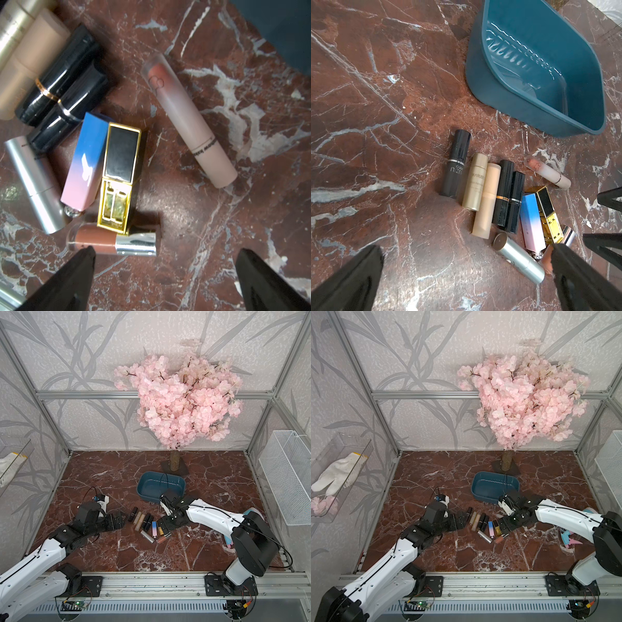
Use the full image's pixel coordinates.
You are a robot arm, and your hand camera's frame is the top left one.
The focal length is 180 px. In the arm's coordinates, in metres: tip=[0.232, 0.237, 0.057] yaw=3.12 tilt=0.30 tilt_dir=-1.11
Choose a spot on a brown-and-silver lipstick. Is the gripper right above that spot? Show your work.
Brown-and-silver lipstick: at (110, 240)
Where the gripper would land: (174, 208)
Gap right in the picture: about -0.049 m
Gap up in the picture: about -0.019 m
Picture right, in the arm's axes = (cos(yaw), sin(yaw)) = (cos(3.12), sin(3.12)) = (-1.000, 0.022)
Picture up, in the arm's axes = (-sin(yaw), cos(yaw)) = (-0.022, -1.000)
Move = gap right * picture right + gap up * picture up = -0.049 * (-1.000, 0.022) + (-0.019) * (-0.022, -1.000) = (0.049, 0.018) m
New position = tip + move = (0.232, 0.237) + (0.049, 0.018) = (0.281, 0.255) m
Distance to move = sqrt(0.049^2 + 0.018^2) = 0.052 m
Lined up (within 0.02 m)? 0.052 >= 0.02, so no
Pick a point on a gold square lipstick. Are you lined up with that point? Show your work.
Gold square lipstick: at (120, 177)
Where the gripper would land: (174, 208)
Gap right in the picture: about -0.037 m
Gap up in the picture: about 0.030 m
Picture right, in the arm's axes = (cos(yaw), sin(yaw)) = (cos(3.12), sin(3.12)) = (-1.000, 0.022)
Picture up, in the arm's axes = (-sin(yaw), cos(yaw)) = (-0.022, -1.000)
Move = gap right * picture right + gap up * picture up = -0.037 * (-1.000, 0.022) + 0.030 * (-0.022, -1.000) = (0.036, -0.031) m
New position = tip + move = (0.232, 0.237) + (0.036, -0.031) = (0.268, 0.206) m
Distance to move = sqrt(0.036^2 + (-0.031)^2) = 0.048 m
Lined up (within 0.02 m)? 0.048 >= 0.02, so no
